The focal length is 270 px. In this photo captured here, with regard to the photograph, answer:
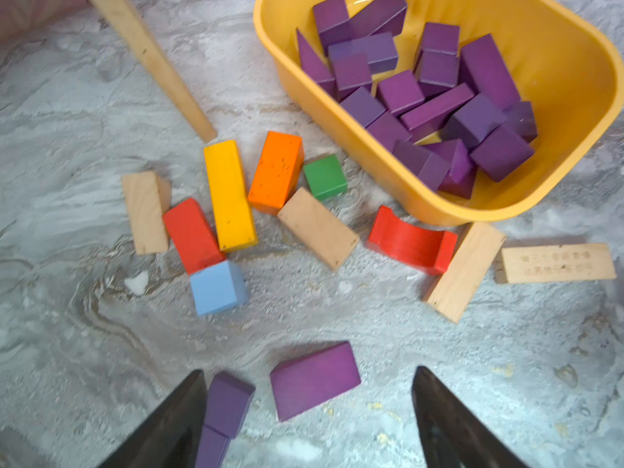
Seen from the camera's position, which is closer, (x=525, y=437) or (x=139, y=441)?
(x=139, y=441)

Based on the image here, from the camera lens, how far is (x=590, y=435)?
0.186 meters

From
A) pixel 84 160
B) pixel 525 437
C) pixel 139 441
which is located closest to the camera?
pixel 139 441

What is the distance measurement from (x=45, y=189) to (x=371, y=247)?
0.312 metres

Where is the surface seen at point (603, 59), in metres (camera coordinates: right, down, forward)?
(0.192, -0.108, 0.175)

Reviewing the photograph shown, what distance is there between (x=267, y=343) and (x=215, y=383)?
0.143 ft

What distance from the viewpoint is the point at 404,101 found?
21.1 centimetres

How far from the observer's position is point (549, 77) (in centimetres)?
20.6

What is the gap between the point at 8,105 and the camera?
0.281 metres

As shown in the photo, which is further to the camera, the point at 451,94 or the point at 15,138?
the point at 15,138

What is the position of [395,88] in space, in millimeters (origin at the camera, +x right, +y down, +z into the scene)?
(67, -111, 214)

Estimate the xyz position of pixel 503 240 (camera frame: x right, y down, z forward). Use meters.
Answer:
(0.144, 0.004, 0.202)

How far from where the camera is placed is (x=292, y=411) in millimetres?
184

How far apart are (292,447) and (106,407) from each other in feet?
0.487

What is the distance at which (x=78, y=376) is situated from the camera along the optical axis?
21.8 centimetres

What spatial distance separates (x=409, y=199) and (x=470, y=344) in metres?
0.113

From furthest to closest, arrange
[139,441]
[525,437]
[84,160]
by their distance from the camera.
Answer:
[84,160] > [525,437] > [139,441]

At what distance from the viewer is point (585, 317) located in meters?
0.201

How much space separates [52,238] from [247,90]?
8.81 inches

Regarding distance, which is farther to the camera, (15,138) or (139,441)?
(15,138)

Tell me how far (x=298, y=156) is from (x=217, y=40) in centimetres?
17.1

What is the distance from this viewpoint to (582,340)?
0.650 feet

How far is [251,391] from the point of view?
0.198 meters
